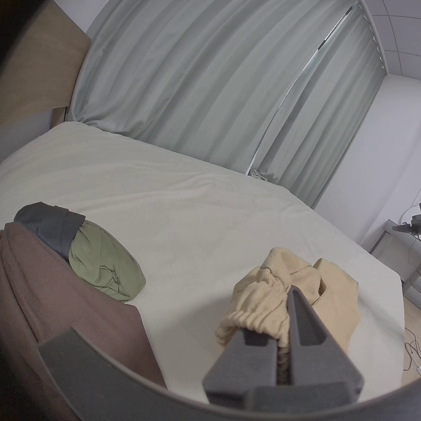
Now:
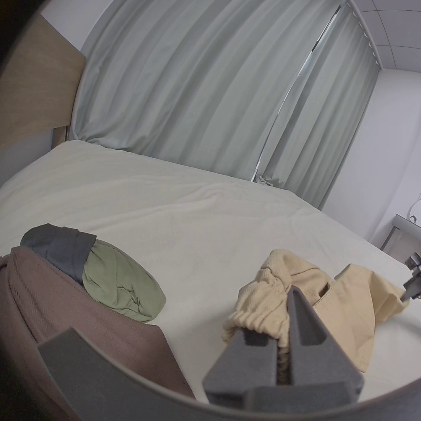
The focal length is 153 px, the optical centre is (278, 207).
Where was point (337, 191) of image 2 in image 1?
[331, 192]
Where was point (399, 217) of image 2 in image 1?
[391, 222]
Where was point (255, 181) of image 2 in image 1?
[250, 174]
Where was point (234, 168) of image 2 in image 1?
[229, 160]
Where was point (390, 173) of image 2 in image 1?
[385, 178]
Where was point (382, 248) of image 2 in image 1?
[371, 251]
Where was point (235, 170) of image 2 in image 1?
[230, 162]
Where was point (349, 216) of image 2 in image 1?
[341, 217]
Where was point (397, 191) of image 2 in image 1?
[391, 197]
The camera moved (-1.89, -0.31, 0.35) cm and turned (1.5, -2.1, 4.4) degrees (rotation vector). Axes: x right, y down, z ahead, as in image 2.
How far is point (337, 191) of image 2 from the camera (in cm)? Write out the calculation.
Same point in image 1: (331, 192)
Lens distortion: small
Corrected for the turn = (331, 192) rotated by (-1.5, 2.1, -4.4) degrees = (336, 192)
Disparity in x = 336 - 337 = -1 px, too small to triangulate
Depth ~ 221.1 cm
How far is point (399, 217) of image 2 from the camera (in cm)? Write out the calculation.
Same point in image 1: (391, 222)
Lens distortion: too large to triangulate
Depth ~ 189.5 cm
